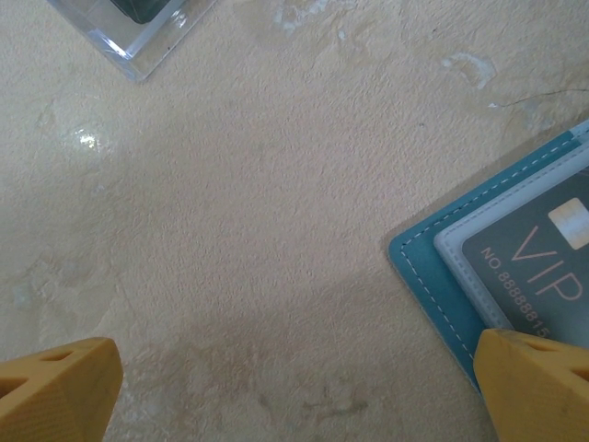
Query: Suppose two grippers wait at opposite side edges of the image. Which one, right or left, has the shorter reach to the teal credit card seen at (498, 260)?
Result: right
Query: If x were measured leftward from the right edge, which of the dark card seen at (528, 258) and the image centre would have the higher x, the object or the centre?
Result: the centre
